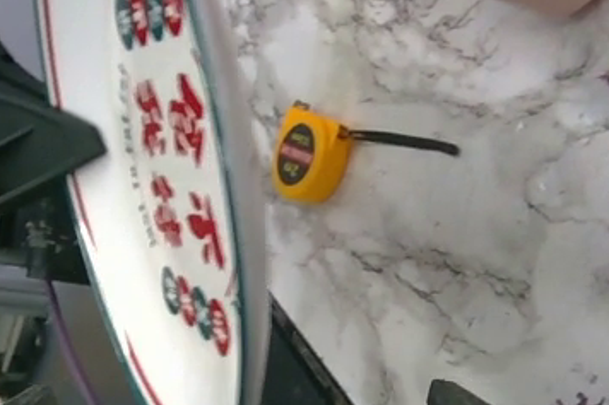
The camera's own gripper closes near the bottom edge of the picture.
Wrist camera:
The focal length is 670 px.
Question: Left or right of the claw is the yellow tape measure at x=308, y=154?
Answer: Right.

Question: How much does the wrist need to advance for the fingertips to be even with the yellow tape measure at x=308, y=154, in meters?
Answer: 0.259 meters.

